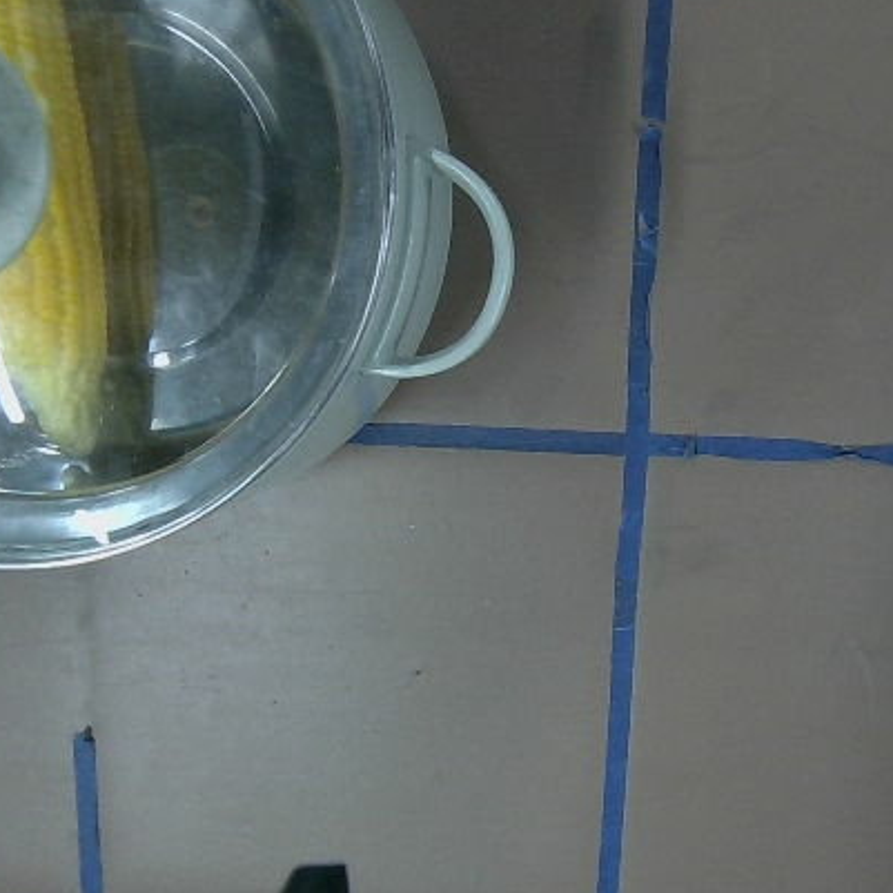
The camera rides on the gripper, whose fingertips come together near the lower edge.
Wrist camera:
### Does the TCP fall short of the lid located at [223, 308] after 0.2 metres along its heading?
Yes.

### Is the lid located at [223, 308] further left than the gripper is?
Yes.

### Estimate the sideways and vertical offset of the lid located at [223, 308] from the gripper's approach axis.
Left by 0.152 metres; up by 0.113 metres.

